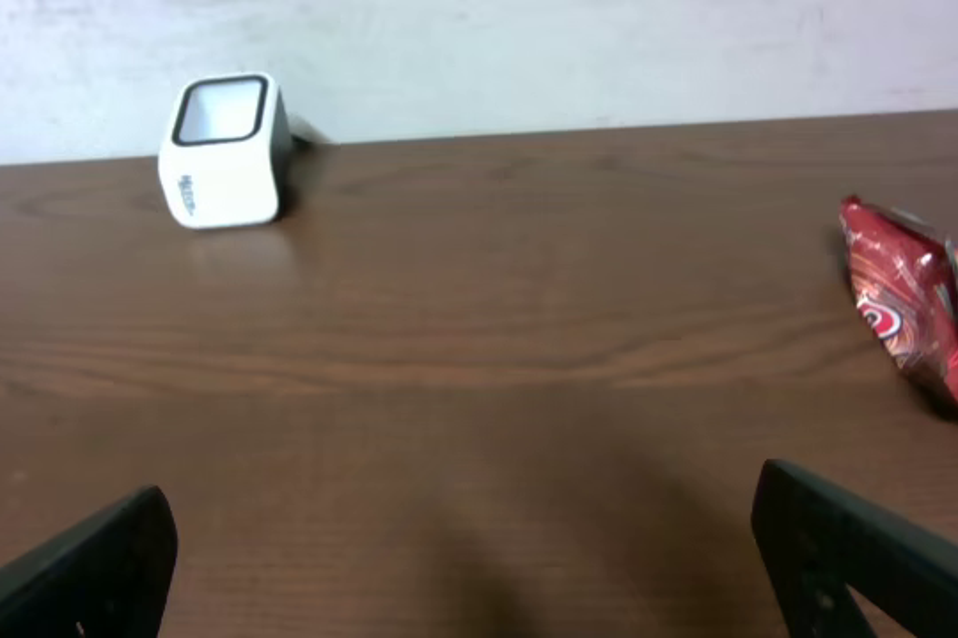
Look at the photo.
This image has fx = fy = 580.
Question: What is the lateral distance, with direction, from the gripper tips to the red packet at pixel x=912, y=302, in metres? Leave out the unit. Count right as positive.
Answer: 0.249

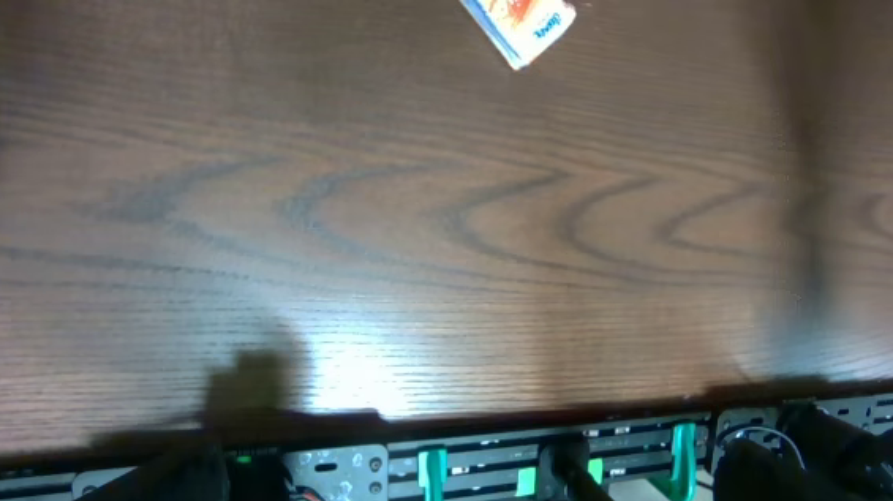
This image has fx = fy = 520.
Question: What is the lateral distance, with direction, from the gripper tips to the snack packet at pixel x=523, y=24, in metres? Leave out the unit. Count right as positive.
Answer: 0.039

